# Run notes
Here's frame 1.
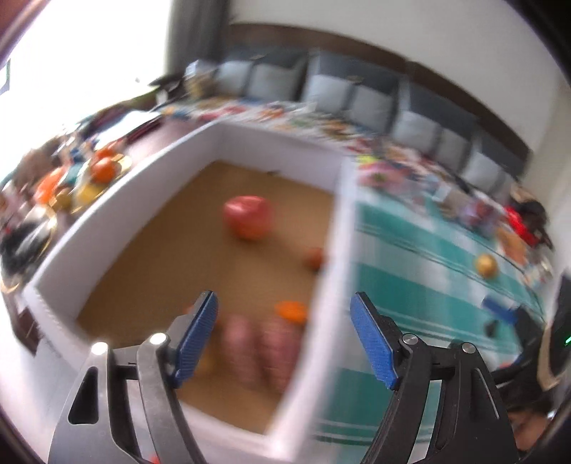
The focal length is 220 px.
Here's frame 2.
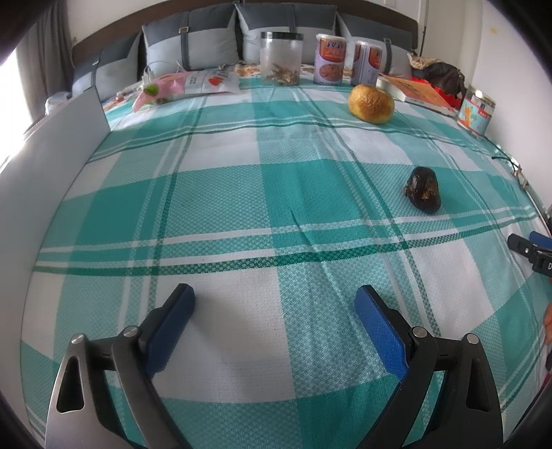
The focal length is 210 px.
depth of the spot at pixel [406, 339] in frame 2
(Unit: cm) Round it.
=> 6 cm
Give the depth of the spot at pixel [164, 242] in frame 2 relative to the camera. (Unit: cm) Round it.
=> 14 cm
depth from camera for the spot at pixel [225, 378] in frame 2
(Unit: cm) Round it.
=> 9 cm
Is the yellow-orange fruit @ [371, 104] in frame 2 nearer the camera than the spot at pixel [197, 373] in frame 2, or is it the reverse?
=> the spot at pixel [197, 373] in frame 2
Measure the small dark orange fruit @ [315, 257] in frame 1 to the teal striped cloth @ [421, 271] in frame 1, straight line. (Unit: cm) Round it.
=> 23 cm
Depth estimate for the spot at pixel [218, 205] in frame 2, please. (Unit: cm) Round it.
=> 16 cm
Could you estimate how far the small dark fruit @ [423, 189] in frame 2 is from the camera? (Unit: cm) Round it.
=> 14 cm
